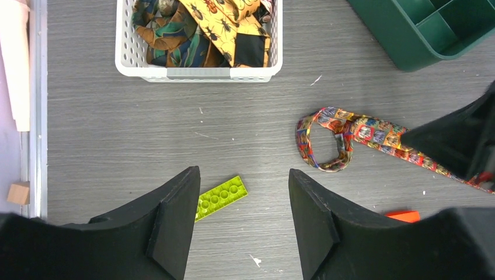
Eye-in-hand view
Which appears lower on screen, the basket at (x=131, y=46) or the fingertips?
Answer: the fingertips
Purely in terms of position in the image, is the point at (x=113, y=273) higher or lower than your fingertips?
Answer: lower
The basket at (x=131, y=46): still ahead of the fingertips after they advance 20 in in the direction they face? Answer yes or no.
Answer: no
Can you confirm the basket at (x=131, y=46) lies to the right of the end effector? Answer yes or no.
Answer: no
